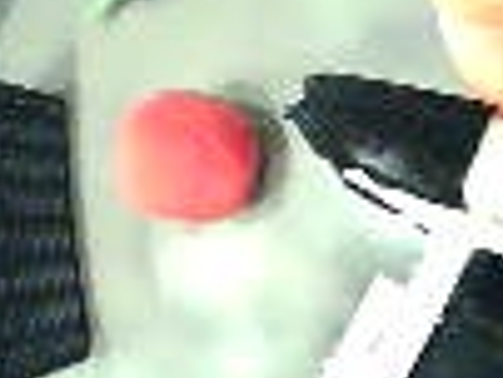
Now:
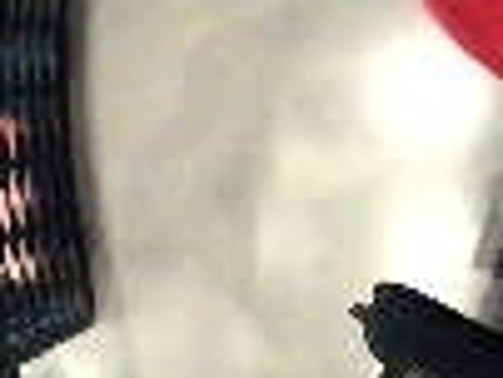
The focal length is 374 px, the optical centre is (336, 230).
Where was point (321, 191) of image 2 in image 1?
[162, 251]
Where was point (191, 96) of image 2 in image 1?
[122, 221]
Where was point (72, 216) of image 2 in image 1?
[75, 288]
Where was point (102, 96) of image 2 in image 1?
[88, 223]
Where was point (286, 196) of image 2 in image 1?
[154, 256]
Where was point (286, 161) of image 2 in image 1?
[152, 242]
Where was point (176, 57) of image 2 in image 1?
[116, 204]
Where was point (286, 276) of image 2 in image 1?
[158, 289]
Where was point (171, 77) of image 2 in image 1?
[115, 213]
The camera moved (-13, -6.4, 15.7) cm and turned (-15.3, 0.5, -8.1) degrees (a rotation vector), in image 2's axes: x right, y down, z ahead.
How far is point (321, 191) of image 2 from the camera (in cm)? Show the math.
In image 1: (162, 251)
Lens distortion: too large to triangulate
Depth by eye ≈ 11.2 cm
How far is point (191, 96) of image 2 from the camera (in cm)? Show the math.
In image 1: (122, 221)
Lens distortion: too large to triangulate
Depth by eye ≈ 13.2 cm
